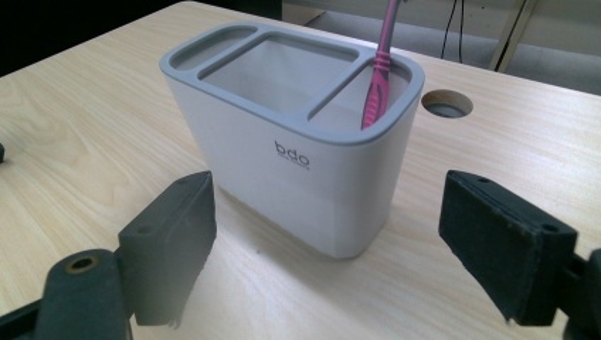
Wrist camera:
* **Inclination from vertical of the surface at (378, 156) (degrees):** 4
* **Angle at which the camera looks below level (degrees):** 47
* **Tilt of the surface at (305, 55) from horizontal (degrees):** 87
